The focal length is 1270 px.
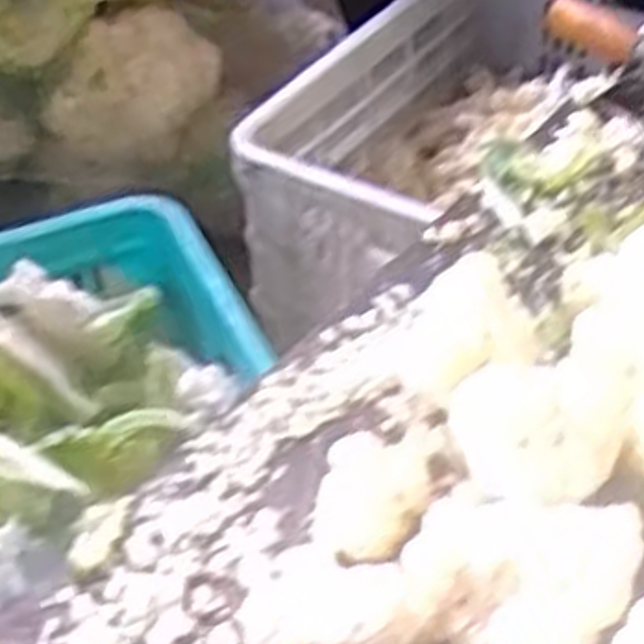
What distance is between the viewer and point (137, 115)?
130.5cm

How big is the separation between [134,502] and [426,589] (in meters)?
0.161

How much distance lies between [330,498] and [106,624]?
0.377 feet

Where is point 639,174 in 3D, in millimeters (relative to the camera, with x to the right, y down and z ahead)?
(212, -98, 830)

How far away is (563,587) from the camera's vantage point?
54.7 centimetres

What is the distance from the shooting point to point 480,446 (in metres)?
0.598

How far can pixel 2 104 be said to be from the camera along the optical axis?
136.4cm

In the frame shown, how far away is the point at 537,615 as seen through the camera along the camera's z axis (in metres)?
0.545

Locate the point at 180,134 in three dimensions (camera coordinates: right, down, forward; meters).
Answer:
(-0.148, -0.196, 1.326)

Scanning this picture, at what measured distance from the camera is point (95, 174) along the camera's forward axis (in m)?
1.377

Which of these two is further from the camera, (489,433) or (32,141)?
(32,141)

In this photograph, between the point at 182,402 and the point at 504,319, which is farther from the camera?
the point at 182,402

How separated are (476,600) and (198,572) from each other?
0.134 metres

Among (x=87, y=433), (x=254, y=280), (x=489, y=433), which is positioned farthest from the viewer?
(x=254, y=280)

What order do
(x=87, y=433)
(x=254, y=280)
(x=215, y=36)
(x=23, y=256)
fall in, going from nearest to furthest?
(x=87, y=433) → (x=23, y=256) → (x=254, y=280) → (x=215, y=36)

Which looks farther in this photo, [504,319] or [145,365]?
[145,365]

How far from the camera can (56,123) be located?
1332 mm

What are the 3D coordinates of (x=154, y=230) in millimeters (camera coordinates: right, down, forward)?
(-132, -73, 1013)

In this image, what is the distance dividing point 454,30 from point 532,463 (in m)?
0.797

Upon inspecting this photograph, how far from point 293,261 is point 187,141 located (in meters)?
0.292

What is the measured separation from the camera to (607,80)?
90.5 cm

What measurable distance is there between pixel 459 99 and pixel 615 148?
52.4cm

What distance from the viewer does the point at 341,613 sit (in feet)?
1.757
